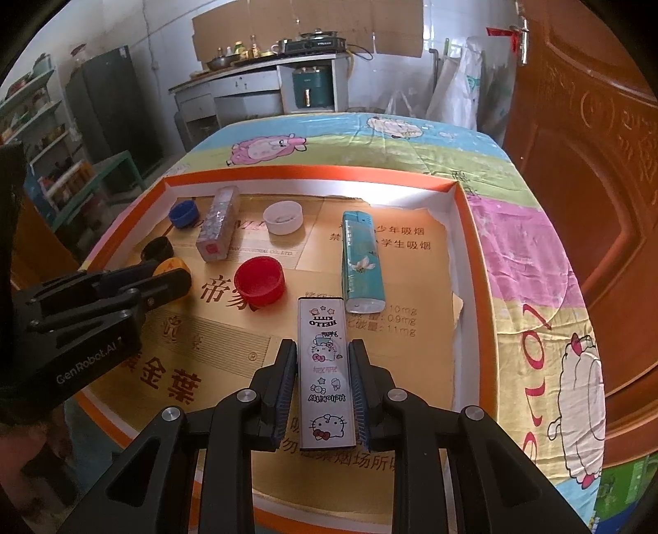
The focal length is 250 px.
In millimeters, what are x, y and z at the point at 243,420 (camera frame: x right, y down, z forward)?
(-25, 43, 67)

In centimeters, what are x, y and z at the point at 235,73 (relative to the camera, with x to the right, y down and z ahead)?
(-53.9, -126.4, 108.3)

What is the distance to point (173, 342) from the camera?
139 mm

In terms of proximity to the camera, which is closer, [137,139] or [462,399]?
[462,399]

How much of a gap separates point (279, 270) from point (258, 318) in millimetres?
31

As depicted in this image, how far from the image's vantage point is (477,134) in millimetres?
338

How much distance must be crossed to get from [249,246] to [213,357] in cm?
8.7

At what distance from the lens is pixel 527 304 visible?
137mm

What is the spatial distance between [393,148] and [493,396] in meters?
0.294

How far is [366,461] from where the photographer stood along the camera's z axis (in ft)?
0.316

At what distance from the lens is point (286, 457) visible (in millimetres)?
100

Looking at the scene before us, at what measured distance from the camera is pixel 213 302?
0.153 metres

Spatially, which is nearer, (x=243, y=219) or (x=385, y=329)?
(x=385, y=329)

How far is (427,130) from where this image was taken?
332 millimetres

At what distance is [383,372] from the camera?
95 millimetres

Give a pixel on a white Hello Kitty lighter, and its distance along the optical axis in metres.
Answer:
(325,370), 0.114 metres

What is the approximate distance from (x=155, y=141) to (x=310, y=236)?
2.840 metres

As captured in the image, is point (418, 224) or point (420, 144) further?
point (420, 144)
